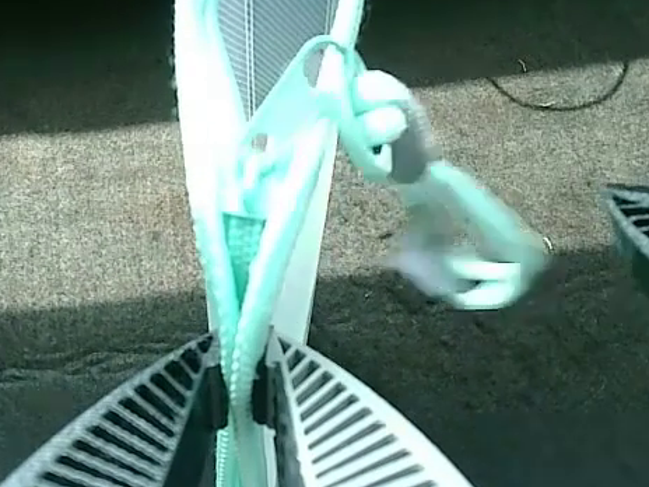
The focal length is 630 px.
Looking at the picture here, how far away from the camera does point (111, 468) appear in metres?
0.091

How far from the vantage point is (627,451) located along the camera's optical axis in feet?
0.968

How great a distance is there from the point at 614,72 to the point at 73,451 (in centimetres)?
35.6

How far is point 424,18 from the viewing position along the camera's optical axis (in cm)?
38.0

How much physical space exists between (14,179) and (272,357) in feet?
0.945

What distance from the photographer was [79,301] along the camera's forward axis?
1.077 ft

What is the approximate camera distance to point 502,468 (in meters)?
0.293

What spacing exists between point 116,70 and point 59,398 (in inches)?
7.62

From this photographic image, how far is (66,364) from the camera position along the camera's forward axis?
31.6 centimetres

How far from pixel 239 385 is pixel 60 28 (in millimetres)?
340

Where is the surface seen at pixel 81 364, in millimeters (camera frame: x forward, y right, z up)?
(316, -124, -62)

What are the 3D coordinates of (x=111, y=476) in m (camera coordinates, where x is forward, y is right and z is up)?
(0.090, -0.031, -0.034)

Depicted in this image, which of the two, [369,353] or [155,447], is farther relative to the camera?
[369,353]

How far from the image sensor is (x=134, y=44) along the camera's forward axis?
0.384 meters

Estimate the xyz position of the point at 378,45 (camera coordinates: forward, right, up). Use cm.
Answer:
(37.5, 3.1, 11.5)

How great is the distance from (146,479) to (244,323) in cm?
4.2

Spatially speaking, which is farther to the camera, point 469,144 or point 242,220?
point 469,144

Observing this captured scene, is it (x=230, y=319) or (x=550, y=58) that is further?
(x=550, y=58)

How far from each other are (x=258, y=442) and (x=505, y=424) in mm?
195

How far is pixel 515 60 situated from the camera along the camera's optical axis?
367 mm

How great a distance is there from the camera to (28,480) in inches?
3.38
